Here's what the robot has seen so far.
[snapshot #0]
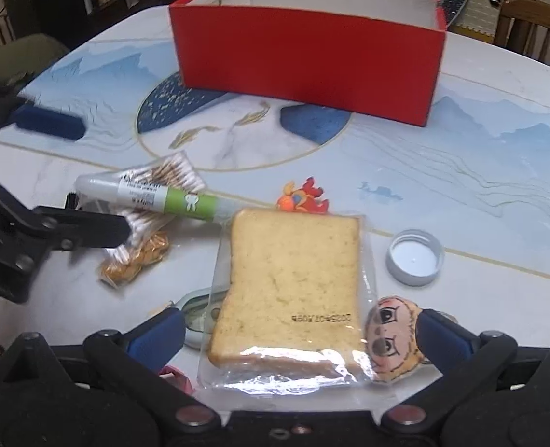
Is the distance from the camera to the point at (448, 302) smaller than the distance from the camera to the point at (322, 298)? No.
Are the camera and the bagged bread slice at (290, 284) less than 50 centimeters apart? Yes.
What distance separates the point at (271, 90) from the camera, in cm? 36.7
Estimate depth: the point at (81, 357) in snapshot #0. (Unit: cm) 7.8
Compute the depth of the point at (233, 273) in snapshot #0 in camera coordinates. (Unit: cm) 20.0
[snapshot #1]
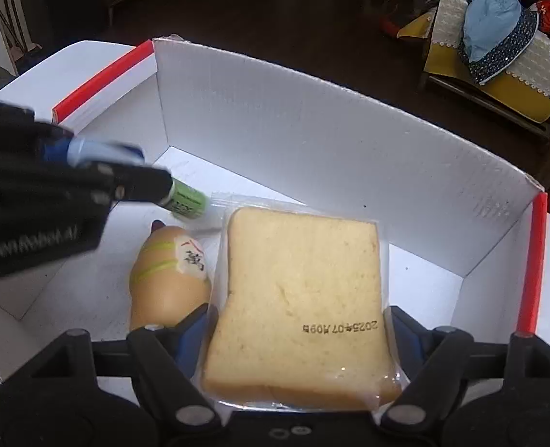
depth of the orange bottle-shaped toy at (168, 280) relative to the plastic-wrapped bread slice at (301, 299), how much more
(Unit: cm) 5.2
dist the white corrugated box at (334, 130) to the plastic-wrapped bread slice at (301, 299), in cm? 12.0
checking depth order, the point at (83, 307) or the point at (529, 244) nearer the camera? point at (529, 244)
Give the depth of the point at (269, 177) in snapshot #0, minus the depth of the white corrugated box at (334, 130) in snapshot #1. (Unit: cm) 8.7
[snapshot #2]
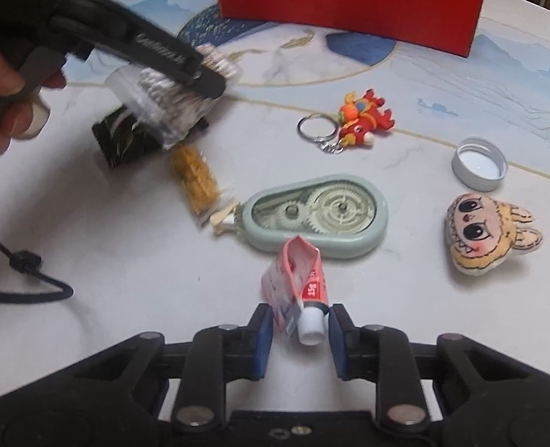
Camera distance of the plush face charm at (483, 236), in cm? 16.5
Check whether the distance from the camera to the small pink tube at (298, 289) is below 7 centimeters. No.
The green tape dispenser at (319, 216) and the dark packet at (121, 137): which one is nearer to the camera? green tape dispenser
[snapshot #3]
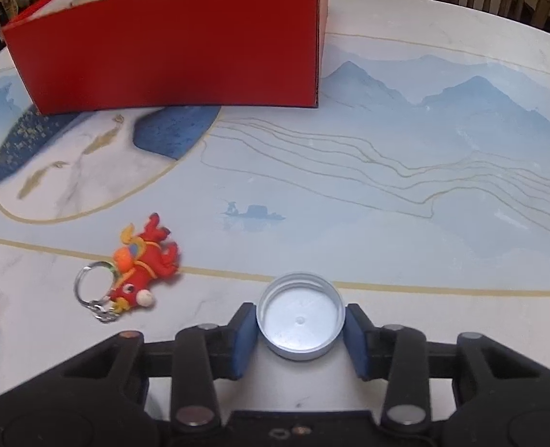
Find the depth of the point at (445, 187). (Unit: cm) 21.5
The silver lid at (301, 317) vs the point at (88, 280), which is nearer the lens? silver lid at (301, 317)
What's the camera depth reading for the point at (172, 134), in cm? 26.2
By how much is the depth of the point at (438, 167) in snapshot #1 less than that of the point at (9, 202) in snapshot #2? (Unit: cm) 5.4
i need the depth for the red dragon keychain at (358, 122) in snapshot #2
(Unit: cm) 24.3
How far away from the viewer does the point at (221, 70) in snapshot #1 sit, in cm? 22.3
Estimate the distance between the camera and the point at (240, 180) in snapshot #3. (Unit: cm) 22.9
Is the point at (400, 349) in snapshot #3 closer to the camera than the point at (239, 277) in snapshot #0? Yes.
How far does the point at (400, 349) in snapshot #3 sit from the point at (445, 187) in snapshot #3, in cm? 16.4
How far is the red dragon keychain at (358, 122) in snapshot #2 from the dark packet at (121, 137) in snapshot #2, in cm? 16.8
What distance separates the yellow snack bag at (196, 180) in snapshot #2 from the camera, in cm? 21.5
